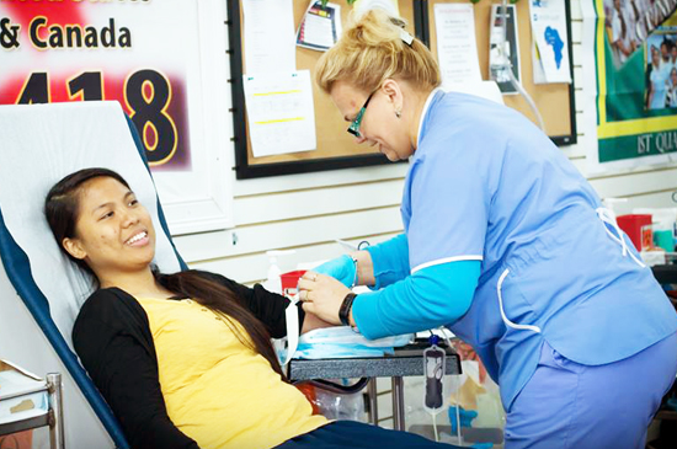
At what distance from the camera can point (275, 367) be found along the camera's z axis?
7.35 ft

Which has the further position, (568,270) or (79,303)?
(79,303)

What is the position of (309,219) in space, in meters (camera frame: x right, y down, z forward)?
(-0.11, -0.02, 3.40)

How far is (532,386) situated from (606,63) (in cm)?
297

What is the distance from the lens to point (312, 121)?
3336mm

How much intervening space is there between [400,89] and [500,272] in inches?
17.2

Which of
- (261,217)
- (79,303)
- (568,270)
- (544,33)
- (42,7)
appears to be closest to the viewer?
(568,270)

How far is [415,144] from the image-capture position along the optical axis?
1.99 meters

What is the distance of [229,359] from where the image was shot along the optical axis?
6.95ft

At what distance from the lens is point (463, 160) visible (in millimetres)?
1788

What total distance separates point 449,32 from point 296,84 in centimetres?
80

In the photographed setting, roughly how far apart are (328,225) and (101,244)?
1331mm

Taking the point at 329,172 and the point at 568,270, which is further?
the point at 329,172

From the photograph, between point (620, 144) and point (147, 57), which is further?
point (620, 144)

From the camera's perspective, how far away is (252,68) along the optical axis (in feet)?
10.4

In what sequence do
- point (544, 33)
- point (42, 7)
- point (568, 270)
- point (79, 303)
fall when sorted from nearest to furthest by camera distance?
point (568, 270) → point (79, 303) → point (42, 7) → point (544, 33)

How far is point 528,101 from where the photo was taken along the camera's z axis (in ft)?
12.6

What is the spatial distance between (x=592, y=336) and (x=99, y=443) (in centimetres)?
113

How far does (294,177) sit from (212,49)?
0.56 meters

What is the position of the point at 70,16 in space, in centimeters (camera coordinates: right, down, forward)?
(-79, -62, 275)

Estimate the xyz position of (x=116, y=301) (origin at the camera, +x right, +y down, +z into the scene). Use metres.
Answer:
(-0.49, 0.17, 2.05)

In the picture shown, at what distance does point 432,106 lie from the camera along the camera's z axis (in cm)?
194

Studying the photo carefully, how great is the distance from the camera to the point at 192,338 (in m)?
2.10
